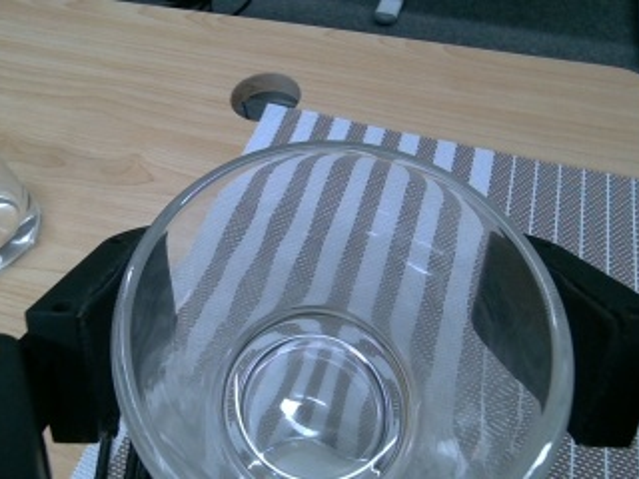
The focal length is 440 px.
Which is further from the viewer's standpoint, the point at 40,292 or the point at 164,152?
the point at 164,152

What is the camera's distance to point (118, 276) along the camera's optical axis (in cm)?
7.5

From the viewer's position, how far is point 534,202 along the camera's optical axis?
25.5 cm

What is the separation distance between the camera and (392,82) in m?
0.31

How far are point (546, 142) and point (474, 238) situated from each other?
22.0 cm

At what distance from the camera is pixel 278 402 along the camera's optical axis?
0.13 m

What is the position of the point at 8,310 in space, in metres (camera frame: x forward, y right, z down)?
(0.226, -0.171, 0.039)

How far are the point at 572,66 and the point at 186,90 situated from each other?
0.27 m

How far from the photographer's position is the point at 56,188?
0.879ft

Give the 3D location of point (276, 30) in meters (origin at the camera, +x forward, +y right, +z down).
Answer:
(0.342, -0.035, -0.166)

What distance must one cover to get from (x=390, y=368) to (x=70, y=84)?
32.3cm

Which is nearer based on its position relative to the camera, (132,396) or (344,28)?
(132,396)

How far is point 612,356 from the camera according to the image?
2.74 inches

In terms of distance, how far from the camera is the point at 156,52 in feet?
1.10

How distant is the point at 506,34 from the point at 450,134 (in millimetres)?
1255

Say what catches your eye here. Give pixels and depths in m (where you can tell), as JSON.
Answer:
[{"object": "striped placemat", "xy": [564, 200], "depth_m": 0.255}, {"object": "clear glass", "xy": [342, 330]}]

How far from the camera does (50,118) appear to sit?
0.30 meters

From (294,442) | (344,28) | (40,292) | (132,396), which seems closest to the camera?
(132,396)
